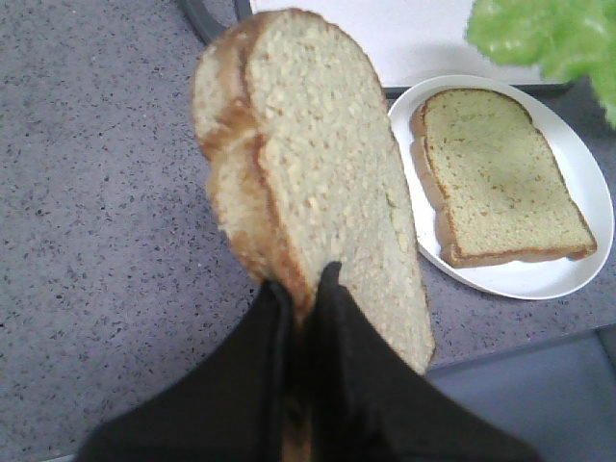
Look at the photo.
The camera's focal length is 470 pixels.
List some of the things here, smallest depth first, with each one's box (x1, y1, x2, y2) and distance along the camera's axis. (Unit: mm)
green lettuce leaf: [467, 0, 616, 128], 246 mm
white plate: [389, 75, 614, 299], 365 mm
white cutting board: [249, 0, 554, 88], 401 mm

